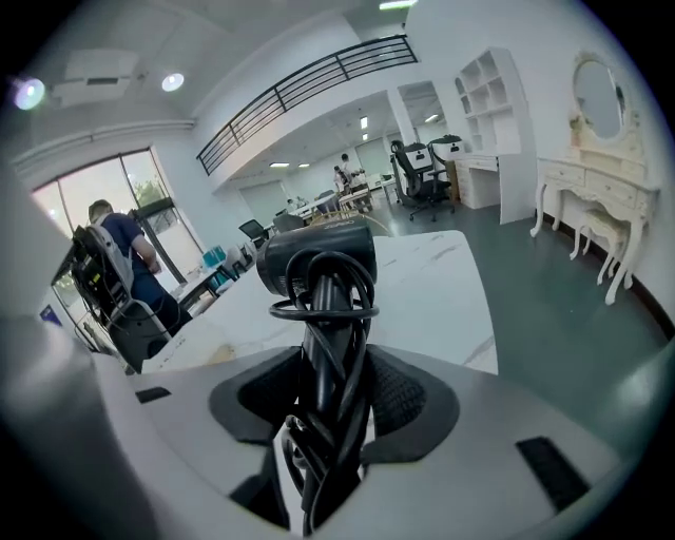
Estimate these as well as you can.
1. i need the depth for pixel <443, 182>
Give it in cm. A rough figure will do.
Pixel <443, 182> sits about 183 cm away.
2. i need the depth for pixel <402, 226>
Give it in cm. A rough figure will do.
Pixel <402, 226> sits about 225 cm away.
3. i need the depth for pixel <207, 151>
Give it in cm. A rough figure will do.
Pixel <207, 151> sits about 343 cm away.
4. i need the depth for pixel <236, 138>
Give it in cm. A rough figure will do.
Pixel <236, 138> sits about 320 cm away.
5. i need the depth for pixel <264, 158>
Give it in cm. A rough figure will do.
Pixel <264, 158> sits about 376 cm away.
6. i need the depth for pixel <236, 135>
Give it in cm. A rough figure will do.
Pixel <236, 135> sits about 315 cm away.
